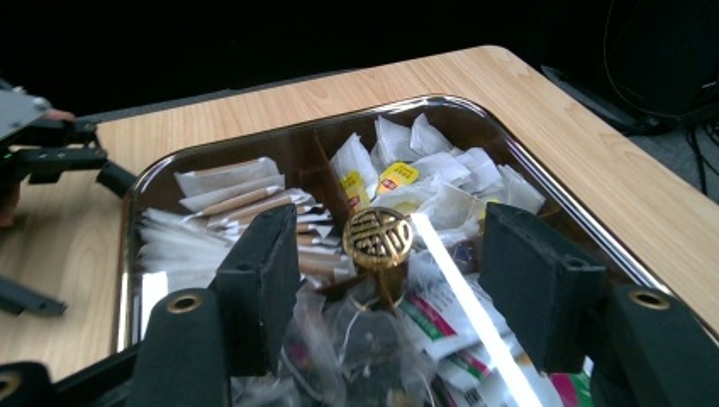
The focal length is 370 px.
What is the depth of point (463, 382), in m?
0.165
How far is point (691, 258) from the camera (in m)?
0.262
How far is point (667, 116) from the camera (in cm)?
129.1
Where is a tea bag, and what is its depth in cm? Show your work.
Location: (202, 182)
Edges: (178, 185), (277, 167)
Apparent span = √((277 - 178)² + (185 - 167)²) = 101 px
Real span ≈ 6.6 cm
Depth = focal length · real span / apparent span = 370 · 6.6 / 101 = 24.2 cm
